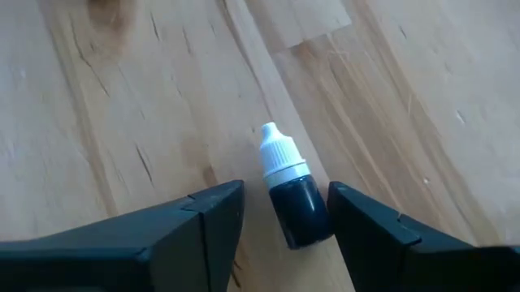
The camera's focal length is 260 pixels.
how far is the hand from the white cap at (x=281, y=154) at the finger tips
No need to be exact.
Around 0.02m.
